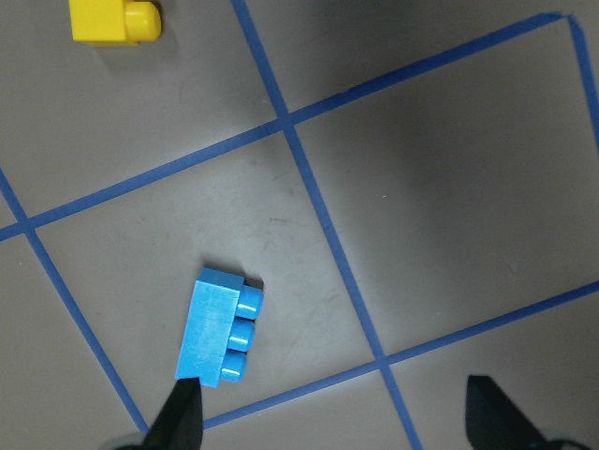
Is the yellow block at (100, 22) to your left, gripper-wise? Reply YES or NO.
YES

